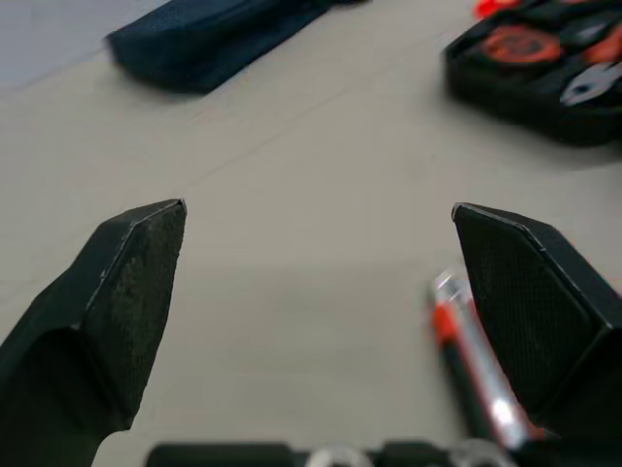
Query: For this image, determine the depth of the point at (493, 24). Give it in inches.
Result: About 13.5 in from the camera.
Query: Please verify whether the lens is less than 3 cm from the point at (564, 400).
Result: nope
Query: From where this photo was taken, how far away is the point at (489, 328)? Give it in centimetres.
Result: 8.2 cm, roughly.
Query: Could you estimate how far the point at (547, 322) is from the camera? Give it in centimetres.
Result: That's 6.4 cm.
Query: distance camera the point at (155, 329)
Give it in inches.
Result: I'd say 3.0 in.
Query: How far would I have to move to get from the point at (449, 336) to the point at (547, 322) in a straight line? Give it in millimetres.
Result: ~137 mm
